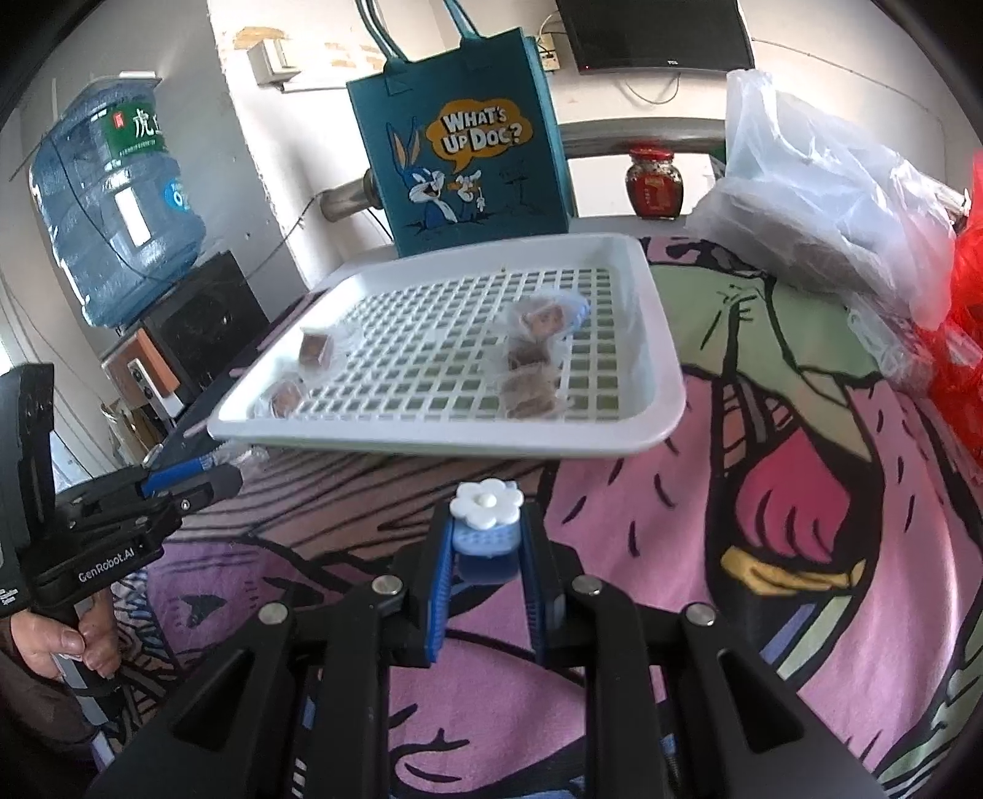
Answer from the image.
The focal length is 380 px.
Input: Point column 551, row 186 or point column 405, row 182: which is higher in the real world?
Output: Point column 405, row 182 is higher.
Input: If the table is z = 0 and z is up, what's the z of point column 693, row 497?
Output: It's 0 millimetres up.
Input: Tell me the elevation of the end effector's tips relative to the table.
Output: The tips are 30 millimetres up.
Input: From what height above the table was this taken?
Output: The camera is at 142 millimetres.
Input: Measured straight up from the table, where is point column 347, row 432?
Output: It's 37 millimetres up.
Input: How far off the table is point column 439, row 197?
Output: Its height is 70 millimetres.
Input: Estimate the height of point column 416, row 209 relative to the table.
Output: Its height is 62 millimetres.
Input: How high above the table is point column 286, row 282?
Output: It's 23 millimetres up.
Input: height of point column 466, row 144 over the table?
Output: It's 136 millimetres up.
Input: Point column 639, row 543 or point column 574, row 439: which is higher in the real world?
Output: It's point column 574, row 439.
